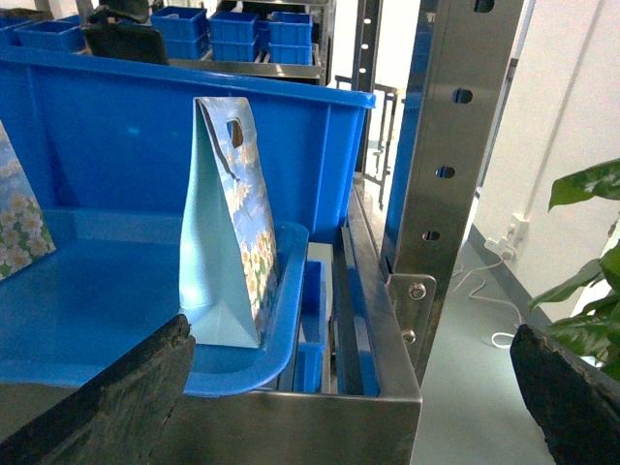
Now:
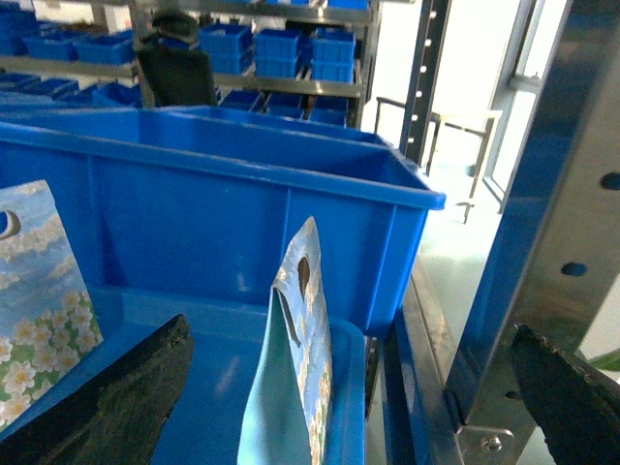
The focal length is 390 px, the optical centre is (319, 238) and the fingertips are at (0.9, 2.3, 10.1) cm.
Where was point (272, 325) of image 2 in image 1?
[197, 138]
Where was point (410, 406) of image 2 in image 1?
[348, 266]
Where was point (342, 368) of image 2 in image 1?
[287, 253]
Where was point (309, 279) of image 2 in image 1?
[243, 144]
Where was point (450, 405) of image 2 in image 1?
[383, 267]
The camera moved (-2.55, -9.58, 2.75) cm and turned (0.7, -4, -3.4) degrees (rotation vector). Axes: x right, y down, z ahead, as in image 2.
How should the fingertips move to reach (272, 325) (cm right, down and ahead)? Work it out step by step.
In image 1: (197, 138)
Lens distortion: small
Corrected for the turn = (197, 138) rotated by (-0.7, 4, 3.4) degrees = (232, 139)
Disparity in y = 139 − 325 = -186 px
Pixels from centre = 139 − 238 = -99 px
Depth = (focal length × move down − pixels from centre × move ahead) ÷ disparity = (390 × (-9.58) − (-99) × 2.75) ÷ (-186) = (-3736.2 − (-272.25)) ÷ (-186) = -3463.95 ÷ (-186) = 18.6 cm
Right of the camera = (x − centre x) × depth ÷ focal length = (272 − 319) × 18.6 ÷ 390 = -2.2 cm
Down from the camera = (y − centre y) × depth ÷ focal length = (325 − 238) × 18.6 ÷ 390 = 4.1 cm
From the fingertips = (right, down, depth) − fingertips = (-2.2, 4.1, 18.6) − (0.9, 2.3, 10.1) = (-3.1, 1.8, 8.5) cm
Is that point where the fingertips would close? no
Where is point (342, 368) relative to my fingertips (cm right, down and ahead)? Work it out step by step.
In image 1: (287, 253)
Lens distortion: small
Corrected for the turn = (287, 253) rotated by (-0.7, 4, 3.4) degrees = (313, 257)
Disparity in y = 257 − 368 = -111 px
Pixels from centre = 257 − 238 = 19 px
Depth = (focal length × move down − pixels from centre × move ahead) ÷ disparity = (390 × (-9.58) − 19 × 2.75) ÷ (-111) = (-3736.2 − 52.25) ÷ (-111) = -3788.45 ÷ (-111) = 34.1 cm
Right of the camera = (x − centre x) × depth ÷ focal length = (342 − 319) × 34.1 ÷ 390 = 2.0 cm
Down from the camera = (y − centre y) × depth ÷ focal length = (368 − 238) × 34.1 ÷ 390 = 11.4 cm
From the fingertips = (right, down, depth) − fingertips = (2.0, 11.4, 34.1) − (0.9, 2.3, 10.1) = (1.1, 9.1, 24.0) cm
Is that point where the fingertips would close? no
